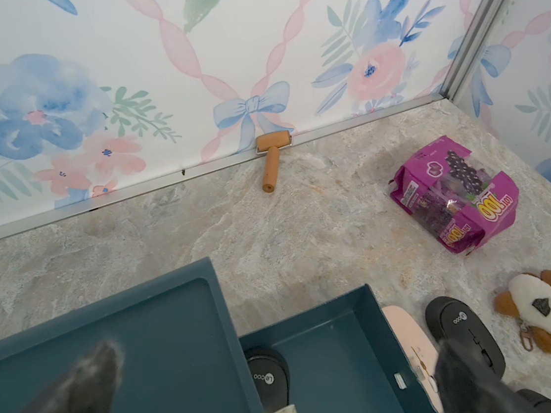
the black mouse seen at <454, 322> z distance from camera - 40 cm.
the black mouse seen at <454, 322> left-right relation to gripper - Right.
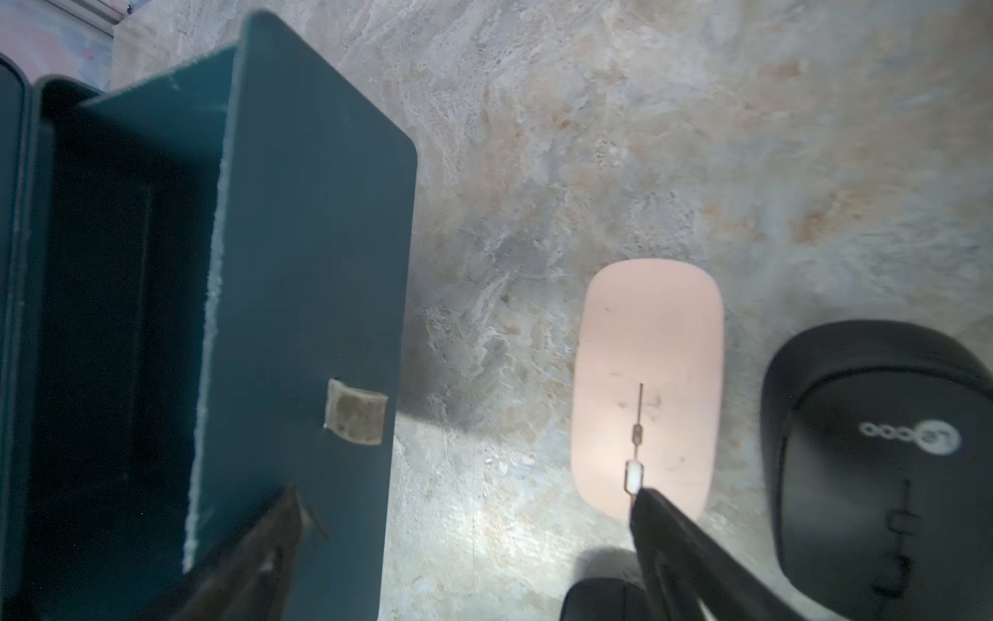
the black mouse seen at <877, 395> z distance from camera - 11 cm.
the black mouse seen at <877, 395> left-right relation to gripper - Right.
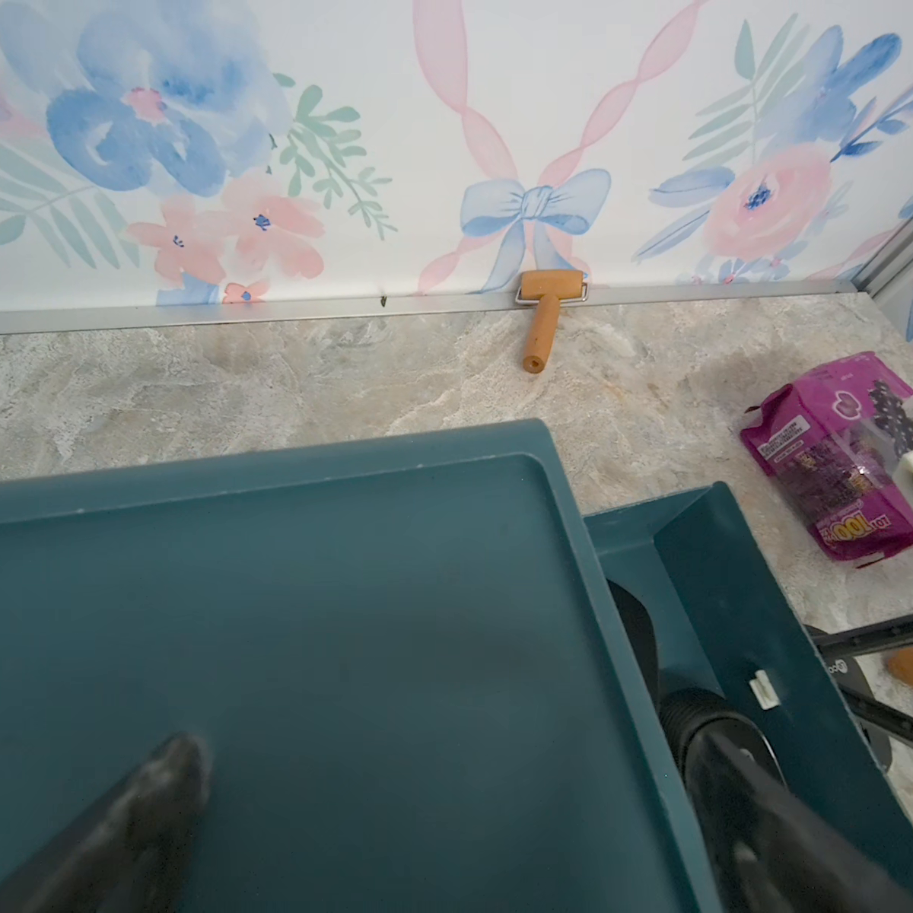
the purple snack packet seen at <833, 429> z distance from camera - 41 cm.
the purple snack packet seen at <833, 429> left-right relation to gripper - Right.
